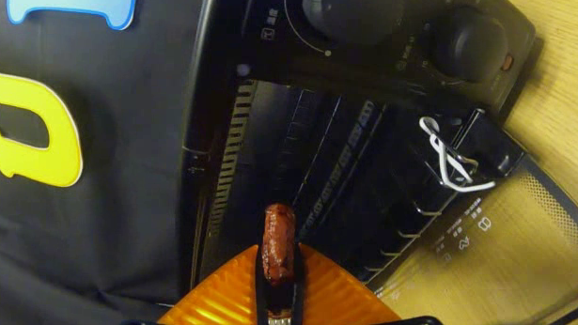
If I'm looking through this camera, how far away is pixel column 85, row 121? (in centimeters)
About 47.1 centimeters
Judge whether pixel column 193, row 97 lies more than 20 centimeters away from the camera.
No
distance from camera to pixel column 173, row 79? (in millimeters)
About 441 millimeters
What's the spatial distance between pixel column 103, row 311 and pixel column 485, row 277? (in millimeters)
About 1026 millimeters
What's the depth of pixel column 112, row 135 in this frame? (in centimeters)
About 49.6 centimeters
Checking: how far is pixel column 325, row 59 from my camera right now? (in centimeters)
About 11.0 centimeters
